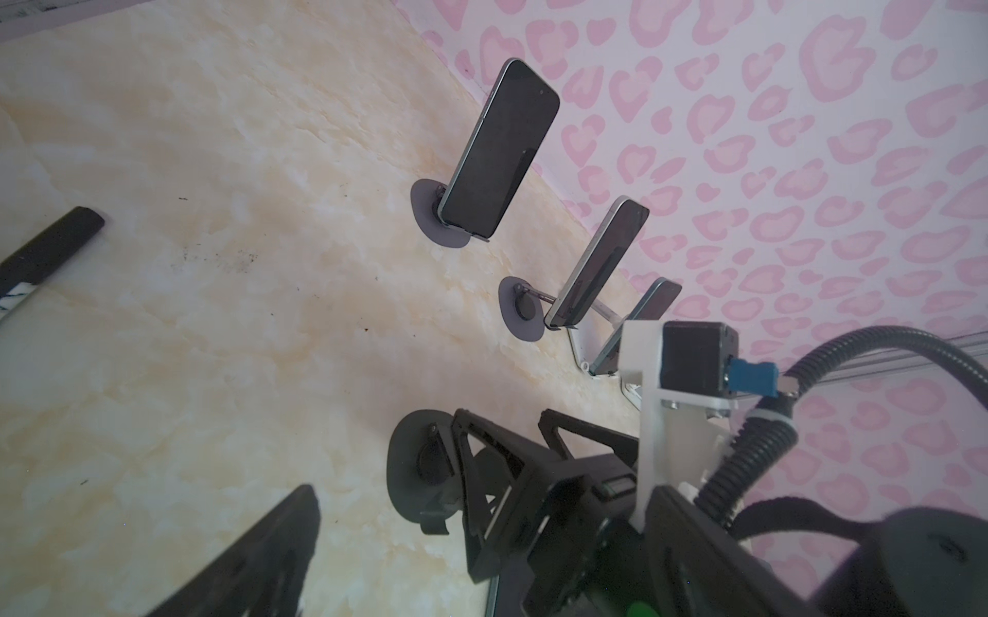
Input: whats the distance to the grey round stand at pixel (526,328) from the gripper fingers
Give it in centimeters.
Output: Distance is 34.8 cm.
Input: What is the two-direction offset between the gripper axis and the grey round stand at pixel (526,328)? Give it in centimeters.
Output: It's 5.5 cm to the right and 13.2 cm down.
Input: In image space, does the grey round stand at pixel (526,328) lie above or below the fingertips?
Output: In the photo, the grey round stand at pixel (526,328) is above the fingertips.
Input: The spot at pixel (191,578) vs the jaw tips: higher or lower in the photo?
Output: The spot at pixel (191,578) is lower in the photo.
